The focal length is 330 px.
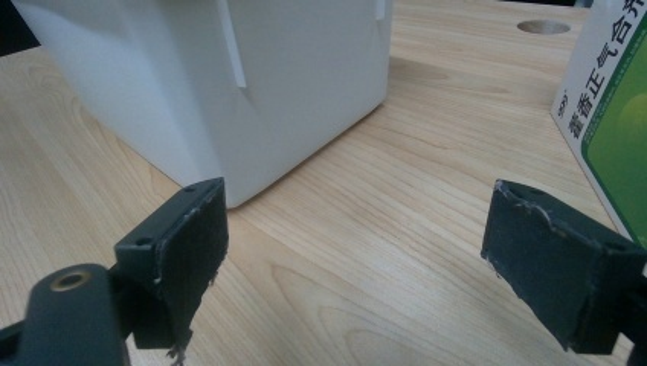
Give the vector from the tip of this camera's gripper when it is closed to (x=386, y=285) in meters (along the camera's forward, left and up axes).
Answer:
(0.028, -0.018, -0.037)

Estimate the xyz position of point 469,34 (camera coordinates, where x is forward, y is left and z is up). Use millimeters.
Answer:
(355, -157, 160)

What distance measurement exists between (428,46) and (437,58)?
32 mm

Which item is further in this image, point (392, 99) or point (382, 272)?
point (392, 99)

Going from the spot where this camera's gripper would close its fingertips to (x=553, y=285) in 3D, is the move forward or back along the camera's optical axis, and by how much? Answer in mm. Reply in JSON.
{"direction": "back", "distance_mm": 42}

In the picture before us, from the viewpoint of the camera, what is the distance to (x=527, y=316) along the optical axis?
4.94 inches

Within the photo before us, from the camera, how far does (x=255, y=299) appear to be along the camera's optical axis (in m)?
0.14

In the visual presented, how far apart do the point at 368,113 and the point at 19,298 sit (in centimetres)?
22.3

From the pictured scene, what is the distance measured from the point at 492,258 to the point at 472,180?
4.01 inches

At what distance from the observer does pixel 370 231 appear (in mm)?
164

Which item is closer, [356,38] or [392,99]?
[356,38]

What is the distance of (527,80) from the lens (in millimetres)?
267

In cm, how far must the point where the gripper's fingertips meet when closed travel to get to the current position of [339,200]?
6.9

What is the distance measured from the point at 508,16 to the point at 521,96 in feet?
0.68

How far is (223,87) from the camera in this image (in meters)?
0.14

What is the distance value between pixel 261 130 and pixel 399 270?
0.307ft

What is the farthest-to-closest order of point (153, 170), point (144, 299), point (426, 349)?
point (153, 170) > point (426, 349) > point (144, 299)

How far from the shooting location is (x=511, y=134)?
213mm

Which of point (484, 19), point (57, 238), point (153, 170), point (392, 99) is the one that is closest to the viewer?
point (57, 238)

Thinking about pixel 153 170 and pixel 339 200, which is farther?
pixel 153 170

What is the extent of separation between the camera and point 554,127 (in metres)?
0.21

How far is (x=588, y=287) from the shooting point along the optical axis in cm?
6.2

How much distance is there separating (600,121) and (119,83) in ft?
0.79

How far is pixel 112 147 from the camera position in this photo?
0.24 meters

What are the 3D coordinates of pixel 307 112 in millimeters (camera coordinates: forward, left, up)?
(186, 9, 40)

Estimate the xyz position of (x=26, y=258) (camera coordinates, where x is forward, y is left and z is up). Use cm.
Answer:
(16.9, 15.2, -3.9)

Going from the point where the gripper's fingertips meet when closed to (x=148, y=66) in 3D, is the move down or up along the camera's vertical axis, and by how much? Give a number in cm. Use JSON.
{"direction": "up", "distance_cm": 4.9}
